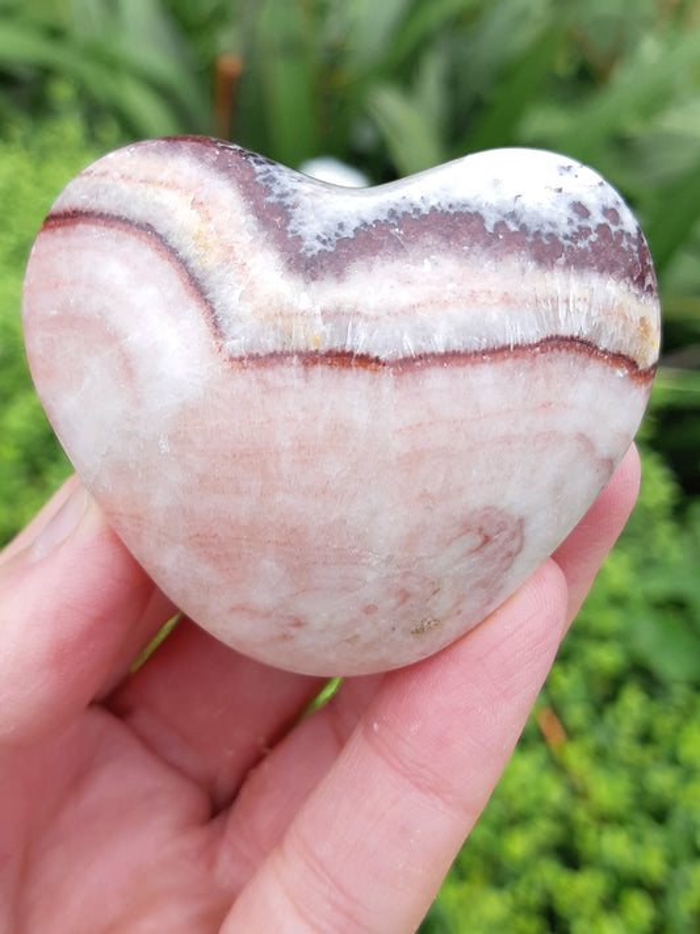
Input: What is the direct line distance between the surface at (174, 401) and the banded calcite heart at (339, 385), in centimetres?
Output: 1.8 centimetres
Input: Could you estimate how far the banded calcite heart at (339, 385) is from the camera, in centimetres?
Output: 14.3 centimetres
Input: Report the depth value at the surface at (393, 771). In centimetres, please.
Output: 16.2 centimetres
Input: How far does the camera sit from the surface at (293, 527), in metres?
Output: 0.147 metres
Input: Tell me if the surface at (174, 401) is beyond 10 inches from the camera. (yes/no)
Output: No
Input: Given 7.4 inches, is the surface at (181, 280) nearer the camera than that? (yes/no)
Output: Yes
